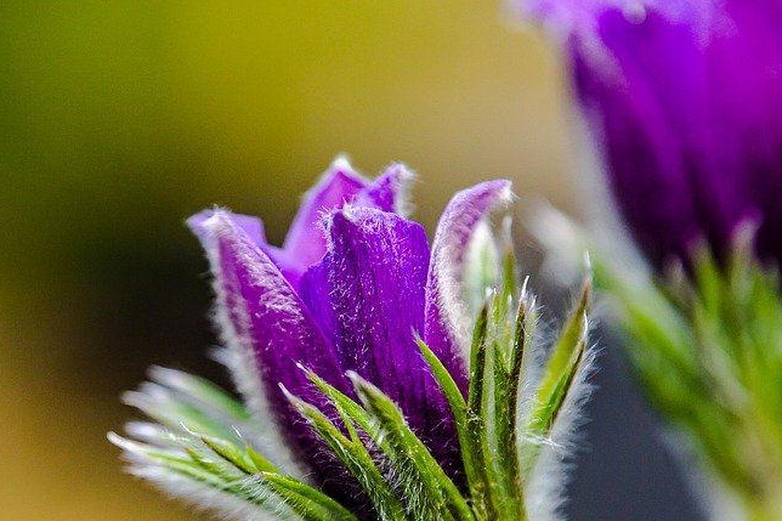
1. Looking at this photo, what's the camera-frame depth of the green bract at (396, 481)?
About 22.7cm
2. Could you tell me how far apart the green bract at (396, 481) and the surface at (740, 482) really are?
About 8.3cm
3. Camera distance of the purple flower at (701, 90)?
About 27.8cm
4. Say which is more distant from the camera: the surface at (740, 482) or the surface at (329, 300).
The surface at (740, 482)
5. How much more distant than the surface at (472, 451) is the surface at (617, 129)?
About 5.6cm
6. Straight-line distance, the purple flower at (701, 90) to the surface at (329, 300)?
About 7.6cm
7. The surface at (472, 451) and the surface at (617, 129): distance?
About 7.2cm
